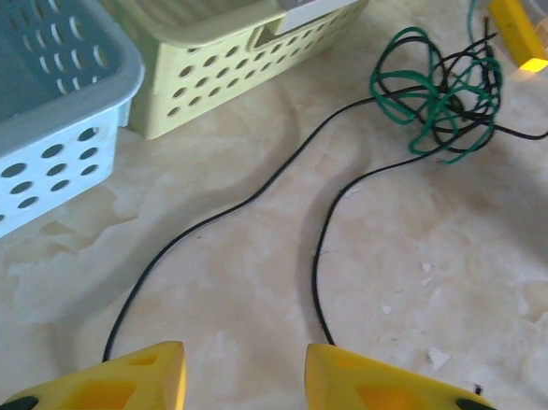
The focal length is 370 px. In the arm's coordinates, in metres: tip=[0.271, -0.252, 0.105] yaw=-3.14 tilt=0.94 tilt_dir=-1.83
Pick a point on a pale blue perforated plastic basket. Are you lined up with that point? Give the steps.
Pale blue perforated plastic basket: pixel (46, 72)
Where the gripper would land, going straight down: (178, 377)
Gap right in the picture ≈ -0.085 m
Gap up in the picture ≈ 0.139 m
Picture right, in the arm's axes = (cos(yaw), sin(yaw)) = (cos(-3.14), sin(-3.14)) = (-1.000, -0.002)
Picture up, in the arm's axes = (-sin(yaw), cos(yaw)) = (0.002, -1.000)
Move = gap right × picture right + gap up × picture up = -0.085 × (-1.000, -0.002) + 0.139 × (0.002, -1.000) = (0.085, -0.139) m
Target = tip + move = (0.271, -0.252) + (0.085, -0.139) = (0.356, -0.391) m
Distance to move = √(0.085² + (-0.139)²) = 0.163 m
Lined up (within 0.02 m)? 0.163 ≥ 0.02, so no
